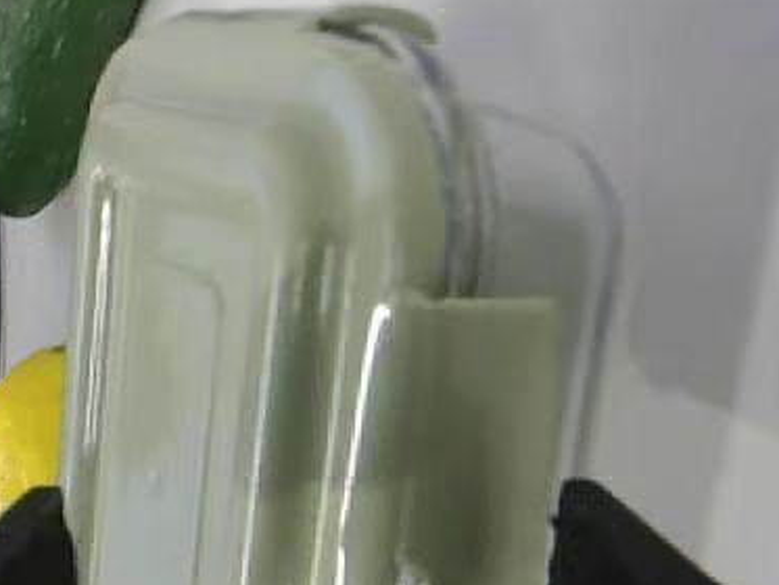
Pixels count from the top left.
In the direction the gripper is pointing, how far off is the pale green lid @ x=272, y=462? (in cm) 0.7 cm
